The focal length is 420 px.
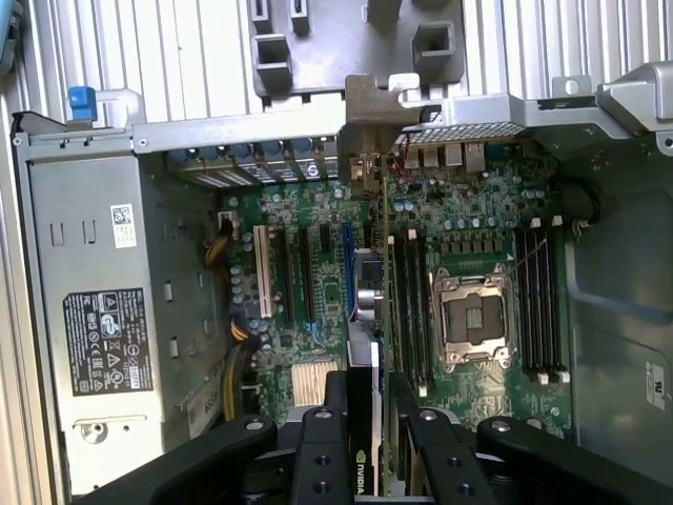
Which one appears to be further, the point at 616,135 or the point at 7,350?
the point at 7,350

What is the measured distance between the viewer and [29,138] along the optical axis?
9.62 inches

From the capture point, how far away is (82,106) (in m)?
0.25

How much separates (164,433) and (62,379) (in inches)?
2.80

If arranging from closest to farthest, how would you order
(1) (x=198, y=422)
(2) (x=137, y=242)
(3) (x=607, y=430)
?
(2) (x=137, y=242) → (1) (x=198, y=422) → (3) (x=607, y=430)

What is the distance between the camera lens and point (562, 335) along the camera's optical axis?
395 millimetres

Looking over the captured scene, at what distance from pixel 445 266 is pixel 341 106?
20.6cm

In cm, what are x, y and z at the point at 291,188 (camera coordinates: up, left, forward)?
(6.4, 4.3, 39.1)

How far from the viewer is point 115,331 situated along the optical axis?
0.25 metres

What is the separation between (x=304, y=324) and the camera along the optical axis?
1.305ft

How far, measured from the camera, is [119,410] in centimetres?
25.7

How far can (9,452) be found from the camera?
42.0 cm

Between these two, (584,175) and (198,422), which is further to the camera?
(584,175)

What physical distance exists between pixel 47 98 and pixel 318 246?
30.5 centimetres

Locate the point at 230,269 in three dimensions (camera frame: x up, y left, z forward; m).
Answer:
(-0.012, 0.100, 0.389)

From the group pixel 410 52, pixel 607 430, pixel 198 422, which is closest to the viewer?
pixel 198 422

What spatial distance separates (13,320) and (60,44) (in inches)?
10.97

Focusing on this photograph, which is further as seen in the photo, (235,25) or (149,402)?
(235,25)

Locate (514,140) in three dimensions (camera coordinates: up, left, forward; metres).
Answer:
(0.104, -0.159, 0.369)

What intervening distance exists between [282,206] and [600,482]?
338 mm

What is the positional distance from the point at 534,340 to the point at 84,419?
14.70 inches

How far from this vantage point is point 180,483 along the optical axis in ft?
0.28

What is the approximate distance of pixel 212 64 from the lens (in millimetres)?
405
